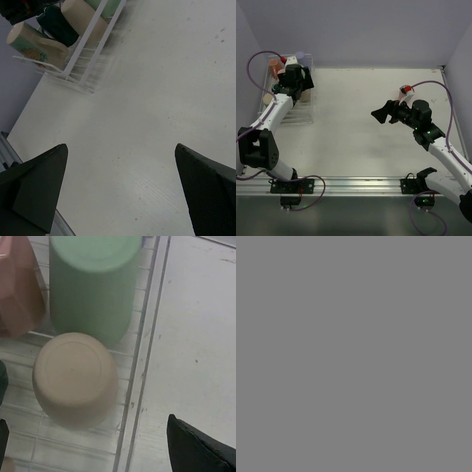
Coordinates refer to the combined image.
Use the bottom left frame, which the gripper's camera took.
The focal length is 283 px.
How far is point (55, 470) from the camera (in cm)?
32.2
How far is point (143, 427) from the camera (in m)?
0.333
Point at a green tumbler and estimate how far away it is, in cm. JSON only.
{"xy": [95, 274], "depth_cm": 17.4}
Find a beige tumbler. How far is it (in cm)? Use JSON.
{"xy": [74, 378], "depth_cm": 18.5}
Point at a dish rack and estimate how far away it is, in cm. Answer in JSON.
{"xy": [141, 400], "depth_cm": 33.7}
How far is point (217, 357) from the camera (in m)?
0.350
